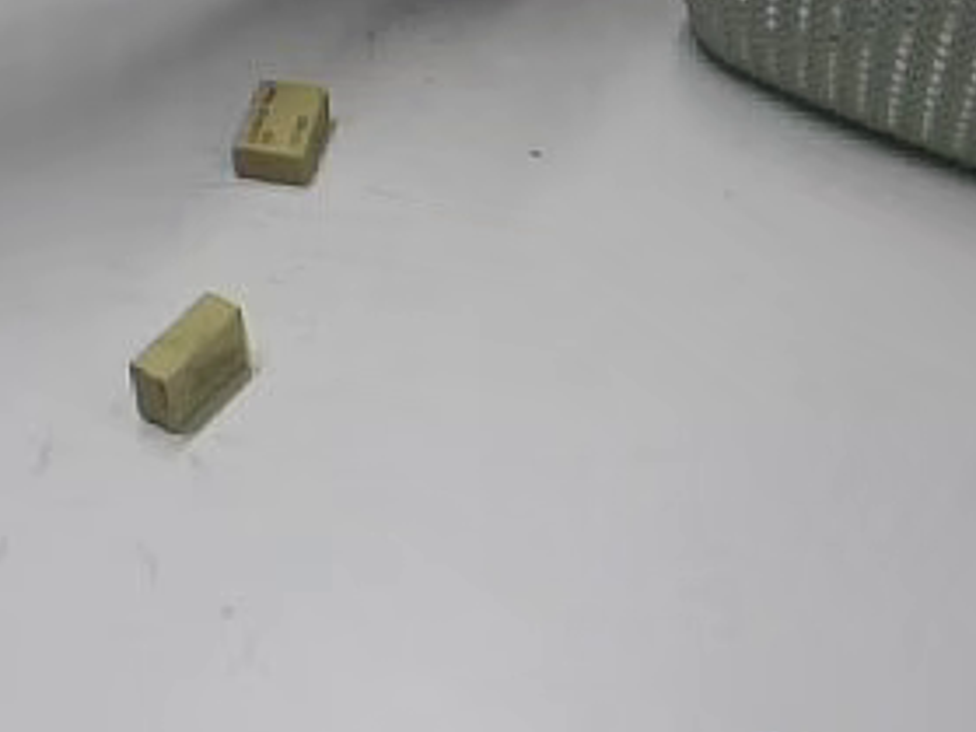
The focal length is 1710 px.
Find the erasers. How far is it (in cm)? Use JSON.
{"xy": [190, 358], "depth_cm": 43.3}
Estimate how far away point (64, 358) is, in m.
0.459
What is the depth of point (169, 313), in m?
0.471
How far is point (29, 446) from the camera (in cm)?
44.0
